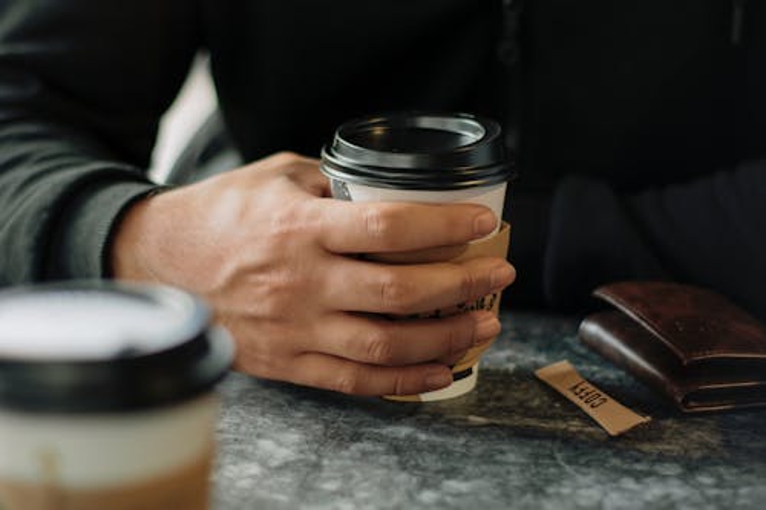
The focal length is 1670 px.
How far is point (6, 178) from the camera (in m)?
0.812
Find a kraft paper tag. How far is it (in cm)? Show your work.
Pixel: (590, 398)
Edge pixels: (541, 368), (635, 426)
Size in pixels = √((635 − 541)² + (426 − 368)²) = 110 px
True size ≈ 4.7 cm
Depth = focal length × true size ÷ size in pixels = 1670 × 4.7 ÷ 110 = 71.4 cm
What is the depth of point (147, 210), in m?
0.766
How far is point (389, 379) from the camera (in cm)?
69.8
